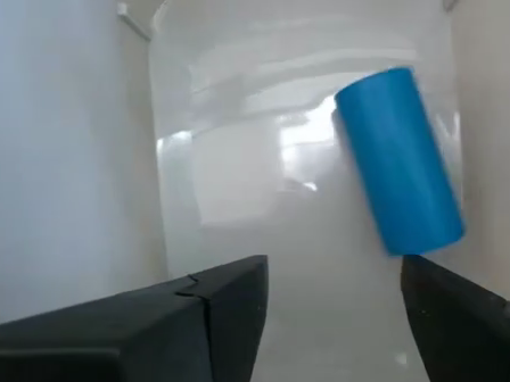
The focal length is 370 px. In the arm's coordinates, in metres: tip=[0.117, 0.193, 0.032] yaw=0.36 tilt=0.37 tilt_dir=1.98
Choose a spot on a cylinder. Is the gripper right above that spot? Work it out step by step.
Cylinder: pixel (409, 193)
Where the gripper would land: (327, 257)
Gap right in the image ≈ 0.026 m
Gap up in the image ≈ 0.024 m
Image right, in the arm's axes = (cos(yaw), sin(yaw)) = (cos(0.36), sin(0.36)) = (0.936, 0.352)
Image up, in the arm's axes = (-sin(yaw), cos(yaw)) = (-0.352, 0.936)
Move = gap right * image right + gap up * image up = 0.026 * (0.936, 0.352) + 0.024 * (-0.352, 0.936) = (0.016, 0.032) m
Target = tip + move = (0.117, 0.193) + (0.016, 0.032) = (0.133, 0.225) m
Distance to move = sqrt(0.016^2 + 0.032^2) = 0.036 m
Lined up (within 0.02 m)? 0.036 >= 0.02, so no
